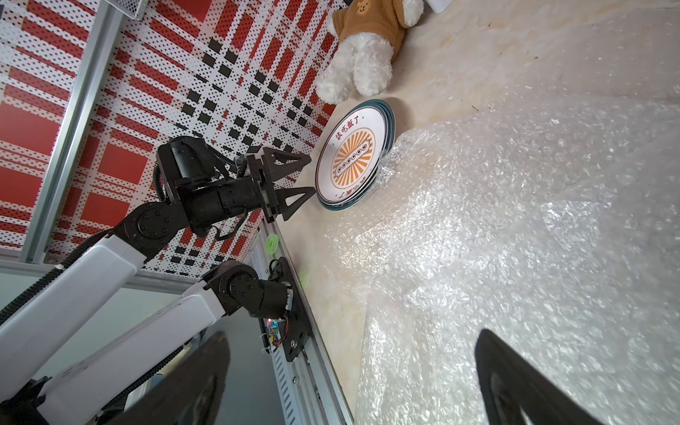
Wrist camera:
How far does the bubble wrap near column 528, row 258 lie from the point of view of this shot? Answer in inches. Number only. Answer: 8.5
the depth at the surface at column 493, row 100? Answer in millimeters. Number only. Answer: 294
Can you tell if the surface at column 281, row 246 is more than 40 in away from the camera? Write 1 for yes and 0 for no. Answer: 0
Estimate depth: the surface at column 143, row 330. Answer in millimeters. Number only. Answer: 343
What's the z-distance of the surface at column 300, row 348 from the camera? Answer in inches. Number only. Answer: 16.6
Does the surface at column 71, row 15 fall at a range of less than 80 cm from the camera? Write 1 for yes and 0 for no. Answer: 1
